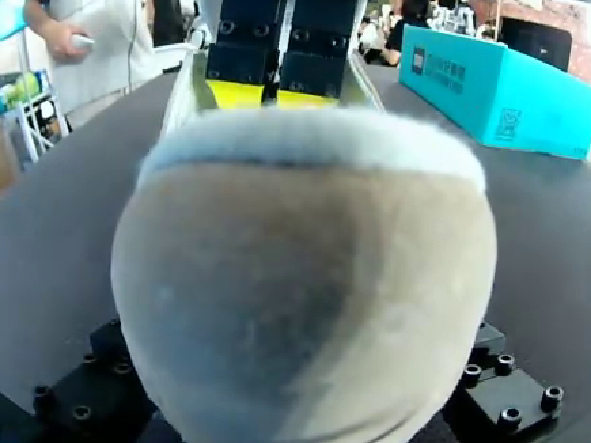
Q1. If you stretched a string from the point at (516, 305) straight to the point at (173, 33), how long would it be? Roughly is fine.
A1. approx. 239 cm

Q2. depth of the point at (137, 38)
Roughly is fine.
A2. approx. 65 cm

Q3. What is the direct line distance between the point at (93, 103) and the point at (488, 67)? Roughly is fine.
A3. approx. 97 cm

Q4. Estimate depth: the point at (173, 33). Roughly is fine.
A4. approx. 168 cm

